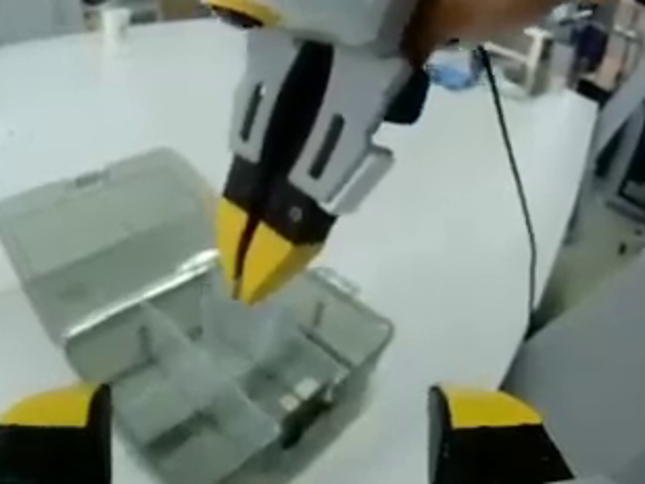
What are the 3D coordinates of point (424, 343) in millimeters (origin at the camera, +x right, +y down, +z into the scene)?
(80, 79, 333)

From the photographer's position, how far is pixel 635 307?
0.255 m

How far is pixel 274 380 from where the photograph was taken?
0.911ft

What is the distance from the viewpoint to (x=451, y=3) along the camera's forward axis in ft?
0.493

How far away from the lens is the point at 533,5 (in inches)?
6.10

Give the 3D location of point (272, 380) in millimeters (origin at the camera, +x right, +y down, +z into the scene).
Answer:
(-31, 90, 277)

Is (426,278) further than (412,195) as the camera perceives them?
No

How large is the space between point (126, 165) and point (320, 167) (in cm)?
21.4

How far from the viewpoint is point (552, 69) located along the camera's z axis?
127.5 centimetres

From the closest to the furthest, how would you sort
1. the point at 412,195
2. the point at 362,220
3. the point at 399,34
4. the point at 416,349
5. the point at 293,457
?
the point at 399,34 < the point at 293,457 < the point at 416,349 < the point at 362,220 < the point at 412,195

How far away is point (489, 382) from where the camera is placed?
1.014 ft

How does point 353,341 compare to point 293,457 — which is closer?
point 293,457

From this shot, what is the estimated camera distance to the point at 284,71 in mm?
177

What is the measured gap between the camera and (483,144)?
0.732m

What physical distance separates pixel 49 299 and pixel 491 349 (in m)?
0.326

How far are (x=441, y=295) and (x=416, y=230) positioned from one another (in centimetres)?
9.7

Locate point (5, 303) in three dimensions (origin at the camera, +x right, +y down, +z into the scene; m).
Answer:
(-0.233, 0.052, 0.267)

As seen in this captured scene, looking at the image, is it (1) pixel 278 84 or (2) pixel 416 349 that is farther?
(2) pixel 416 349

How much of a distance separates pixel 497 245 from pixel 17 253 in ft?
1.490

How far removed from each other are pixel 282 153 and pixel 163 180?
17.9 centimetres

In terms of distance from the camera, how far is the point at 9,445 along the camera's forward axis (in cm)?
6.7

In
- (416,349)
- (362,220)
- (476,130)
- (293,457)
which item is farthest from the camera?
(476,130)

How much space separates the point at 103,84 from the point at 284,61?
25.01 inches
